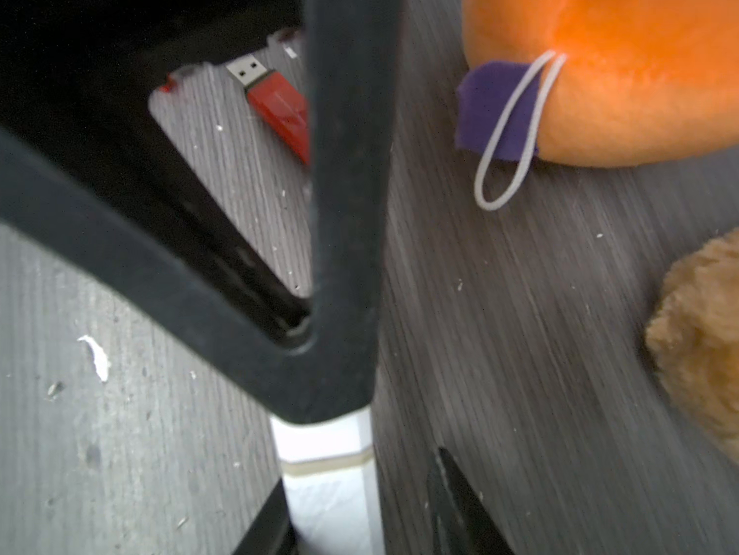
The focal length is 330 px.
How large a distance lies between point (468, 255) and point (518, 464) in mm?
72

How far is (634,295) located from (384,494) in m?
0.125

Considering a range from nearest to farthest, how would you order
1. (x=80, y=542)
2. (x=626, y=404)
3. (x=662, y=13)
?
1. (x=662, y=13)
2. (x=80, y=542)
3. (x=626, y=404)

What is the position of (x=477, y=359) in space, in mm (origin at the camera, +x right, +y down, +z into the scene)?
(40, 28, 122)

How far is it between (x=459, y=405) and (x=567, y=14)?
113mm

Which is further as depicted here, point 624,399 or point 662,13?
point 624,399

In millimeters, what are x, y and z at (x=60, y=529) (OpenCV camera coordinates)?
(-88, 67, 97)

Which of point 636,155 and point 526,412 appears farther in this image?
point 526,412

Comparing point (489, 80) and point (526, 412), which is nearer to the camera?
point (489, 80)

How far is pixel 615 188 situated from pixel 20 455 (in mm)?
238

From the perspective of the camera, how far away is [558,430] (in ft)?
0.388

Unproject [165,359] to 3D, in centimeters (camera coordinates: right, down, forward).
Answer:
(-6.7, 2.5, 11.1)

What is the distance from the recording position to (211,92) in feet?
0.455

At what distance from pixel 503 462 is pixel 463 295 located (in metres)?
0.056

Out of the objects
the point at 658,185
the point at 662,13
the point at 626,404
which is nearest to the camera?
the point at 662,13

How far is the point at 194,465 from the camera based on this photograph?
0.104 m

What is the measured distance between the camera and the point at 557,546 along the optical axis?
0.109m

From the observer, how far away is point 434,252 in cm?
13.0

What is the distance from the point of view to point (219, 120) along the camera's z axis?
0.445ft

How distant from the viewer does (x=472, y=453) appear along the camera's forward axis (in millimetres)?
113

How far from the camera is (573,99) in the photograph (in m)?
0.091

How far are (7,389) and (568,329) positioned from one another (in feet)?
0.629

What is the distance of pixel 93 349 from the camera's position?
110 mm
